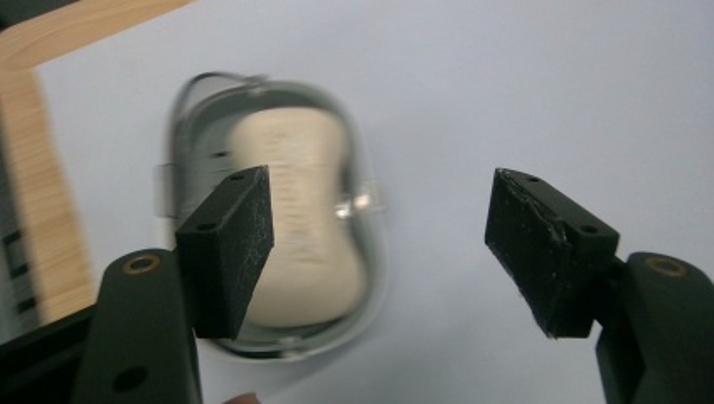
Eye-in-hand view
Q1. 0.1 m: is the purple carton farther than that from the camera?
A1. Not in view

Q2. How far is the cream soap bar from where the picture was taken?
A2. About 0.159 m

